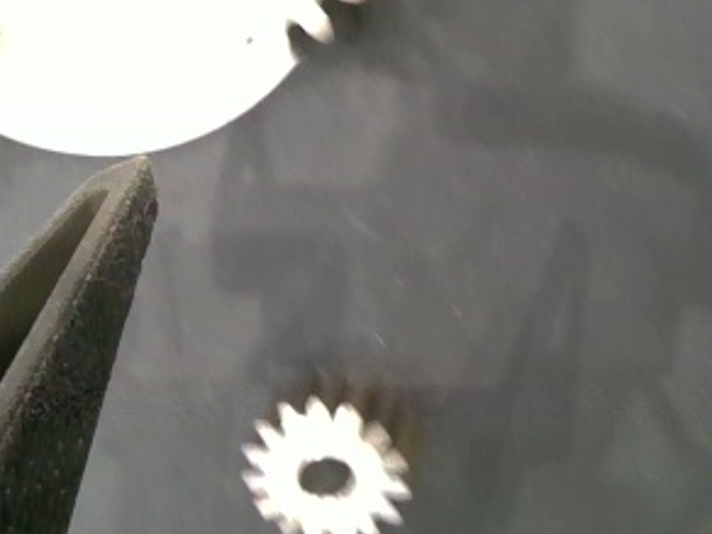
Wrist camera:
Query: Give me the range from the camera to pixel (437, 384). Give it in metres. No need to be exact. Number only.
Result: 0.22
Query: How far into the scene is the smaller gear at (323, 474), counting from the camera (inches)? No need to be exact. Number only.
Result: 8
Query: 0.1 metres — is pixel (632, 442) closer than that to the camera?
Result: no
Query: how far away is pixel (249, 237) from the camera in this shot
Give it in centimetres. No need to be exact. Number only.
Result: 21
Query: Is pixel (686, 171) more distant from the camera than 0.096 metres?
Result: yes
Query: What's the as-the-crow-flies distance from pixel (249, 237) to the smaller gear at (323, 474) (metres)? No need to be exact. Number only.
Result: 0.07
